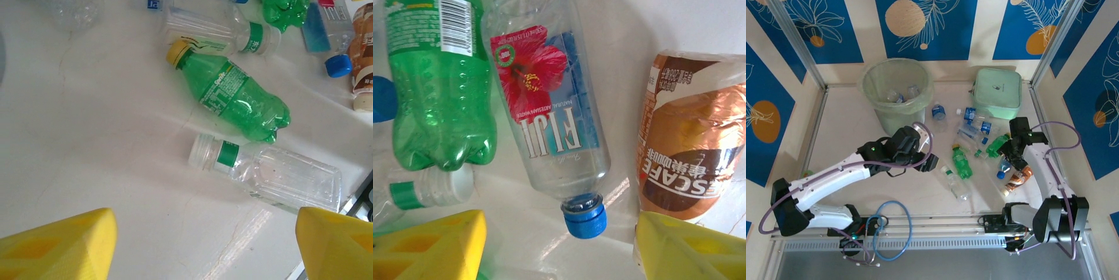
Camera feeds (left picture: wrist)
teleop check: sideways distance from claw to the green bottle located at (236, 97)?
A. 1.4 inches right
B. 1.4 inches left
A.
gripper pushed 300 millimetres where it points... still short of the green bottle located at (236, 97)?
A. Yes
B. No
B.
